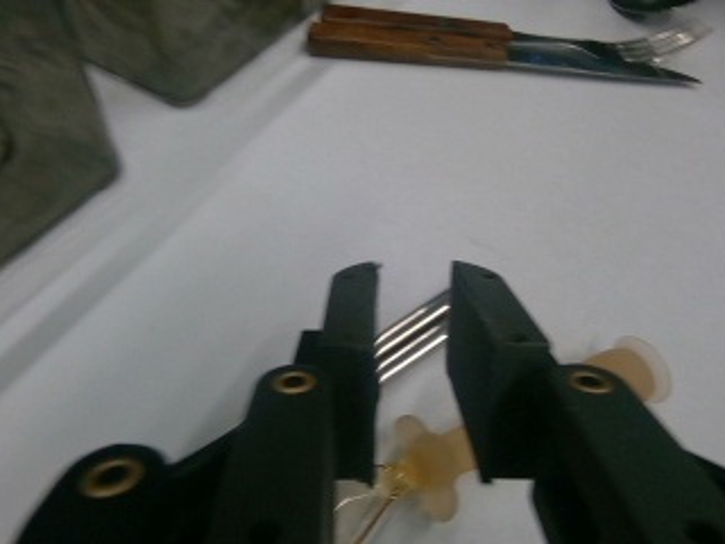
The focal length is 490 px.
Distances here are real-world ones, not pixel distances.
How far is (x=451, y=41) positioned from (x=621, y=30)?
121 millimetres

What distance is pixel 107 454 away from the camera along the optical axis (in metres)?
0.062

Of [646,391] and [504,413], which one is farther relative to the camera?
[646,391]

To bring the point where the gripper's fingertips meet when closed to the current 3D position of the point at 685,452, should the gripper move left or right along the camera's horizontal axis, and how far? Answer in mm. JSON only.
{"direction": "right", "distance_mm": 27}

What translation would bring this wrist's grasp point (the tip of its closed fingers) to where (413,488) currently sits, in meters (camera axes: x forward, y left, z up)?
(0.010, -0.002, -0.047)

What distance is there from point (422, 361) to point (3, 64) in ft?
0.462

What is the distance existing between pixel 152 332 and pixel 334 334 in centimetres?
9.4

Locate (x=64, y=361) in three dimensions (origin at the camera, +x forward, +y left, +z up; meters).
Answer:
(0.144, 0.087, -0.026)

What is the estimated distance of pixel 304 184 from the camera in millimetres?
191

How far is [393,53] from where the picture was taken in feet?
0.773

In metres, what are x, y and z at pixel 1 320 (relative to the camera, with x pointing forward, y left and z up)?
(0.149, 0.109, -0.015)

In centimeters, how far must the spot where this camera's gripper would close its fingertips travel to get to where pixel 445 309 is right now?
5.5

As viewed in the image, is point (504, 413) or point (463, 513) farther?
point (463, 513)

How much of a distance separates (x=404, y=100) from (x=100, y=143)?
0.420 ft

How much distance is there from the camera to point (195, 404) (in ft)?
0.460

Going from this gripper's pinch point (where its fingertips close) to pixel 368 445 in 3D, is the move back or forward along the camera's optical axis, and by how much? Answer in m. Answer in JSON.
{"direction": "back", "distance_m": 0.034}

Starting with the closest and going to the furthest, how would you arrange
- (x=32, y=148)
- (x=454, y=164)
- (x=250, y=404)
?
(x=250, y=404) → (x=32, y=148) → (x=454, y=164)

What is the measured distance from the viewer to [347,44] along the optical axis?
0.761 feet

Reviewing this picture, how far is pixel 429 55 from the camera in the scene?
0.777 feet

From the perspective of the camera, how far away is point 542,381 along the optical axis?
7.4cm

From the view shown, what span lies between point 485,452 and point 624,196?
167mm

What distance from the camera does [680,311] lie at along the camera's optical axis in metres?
0.175

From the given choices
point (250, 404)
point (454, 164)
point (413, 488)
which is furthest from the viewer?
point (454, 164)

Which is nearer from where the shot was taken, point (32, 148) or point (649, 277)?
point (32, 148)

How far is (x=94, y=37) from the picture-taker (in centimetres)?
20.1

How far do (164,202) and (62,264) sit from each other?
39 millimetres

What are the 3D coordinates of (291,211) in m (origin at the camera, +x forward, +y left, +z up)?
(0.183, 0.026, 0.022)
